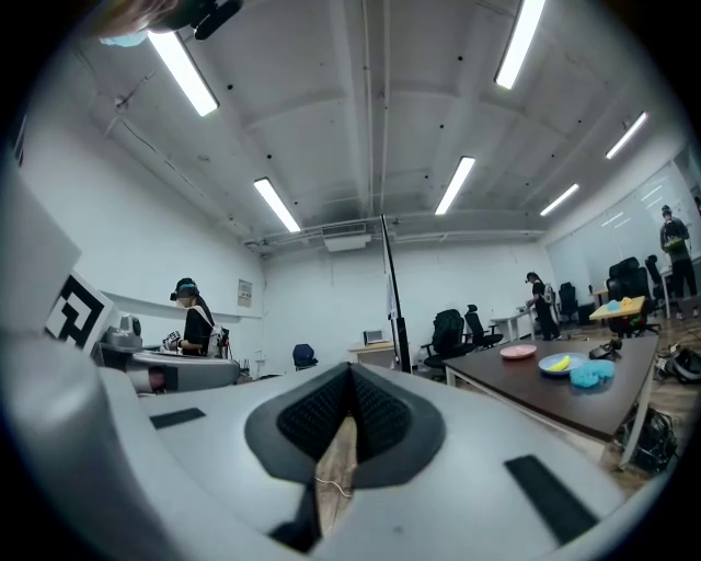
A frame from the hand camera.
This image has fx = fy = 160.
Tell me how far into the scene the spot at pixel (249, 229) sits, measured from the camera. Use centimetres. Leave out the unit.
284
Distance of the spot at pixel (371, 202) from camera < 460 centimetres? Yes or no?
yes
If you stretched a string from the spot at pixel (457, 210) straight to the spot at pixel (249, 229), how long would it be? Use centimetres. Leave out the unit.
410
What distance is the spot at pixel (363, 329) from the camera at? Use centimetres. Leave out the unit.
336
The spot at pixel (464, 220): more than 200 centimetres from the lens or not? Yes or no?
yes
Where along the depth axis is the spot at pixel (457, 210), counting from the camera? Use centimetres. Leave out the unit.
279
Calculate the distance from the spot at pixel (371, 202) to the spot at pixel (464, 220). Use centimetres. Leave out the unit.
257
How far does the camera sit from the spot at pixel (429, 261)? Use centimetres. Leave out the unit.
354
